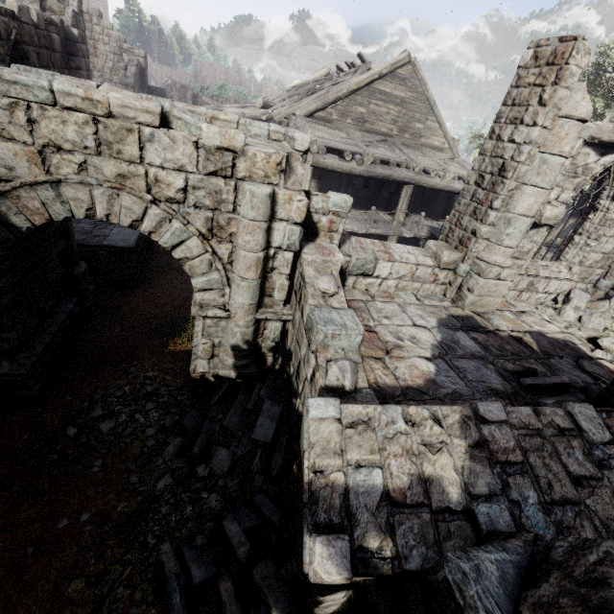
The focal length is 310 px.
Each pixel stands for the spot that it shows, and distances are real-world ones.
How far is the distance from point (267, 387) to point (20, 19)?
389 inches

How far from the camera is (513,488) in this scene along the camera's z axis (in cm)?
263

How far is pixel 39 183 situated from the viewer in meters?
4.06

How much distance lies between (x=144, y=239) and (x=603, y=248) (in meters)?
14.3

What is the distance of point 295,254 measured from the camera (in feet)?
19.6

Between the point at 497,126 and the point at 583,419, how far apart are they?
21.7ft

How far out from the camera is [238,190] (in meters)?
4.65

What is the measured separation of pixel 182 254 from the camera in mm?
4965

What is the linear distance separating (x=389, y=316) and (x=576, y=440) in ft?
13.0

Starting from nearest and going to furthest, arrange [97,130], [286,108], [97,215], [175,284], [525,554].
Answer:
1. [525,554]
2. [97,130]
3. [97,215]
4. [175,284]
5. [286,108]

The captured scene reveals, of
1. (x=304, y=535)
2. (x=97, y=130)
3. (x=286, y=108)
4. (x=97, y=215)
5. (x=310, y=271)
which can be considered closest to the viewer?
(x=304, y=535)

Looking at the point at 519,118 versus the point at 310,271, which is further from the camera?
the point at 519,118

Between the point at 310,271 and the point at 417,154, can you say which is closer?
the point at 310,271

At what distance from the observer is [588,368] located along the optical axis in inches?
261

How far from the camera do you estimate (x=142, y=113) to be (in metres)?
3.88

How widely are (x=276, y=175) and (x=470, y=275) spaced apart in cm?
549

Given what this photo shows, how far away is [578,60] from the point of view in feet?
18.0

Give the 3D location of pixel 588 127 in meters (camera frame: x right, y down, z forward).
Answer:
(5.71, -3.65, 6.23)

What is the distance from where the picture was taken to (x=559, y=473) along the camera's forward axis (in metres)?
2.74

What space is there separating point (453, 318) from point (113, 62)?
27816mm

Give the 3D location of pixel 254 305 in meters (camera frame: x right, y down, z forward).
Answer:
(-0.96, -0.03, 5.63)

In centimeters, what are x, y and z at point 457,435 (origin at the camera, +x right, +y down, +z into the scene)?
(143, 122, 292)

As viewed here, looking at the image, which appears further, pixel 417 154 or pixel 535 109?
pixel 417 154
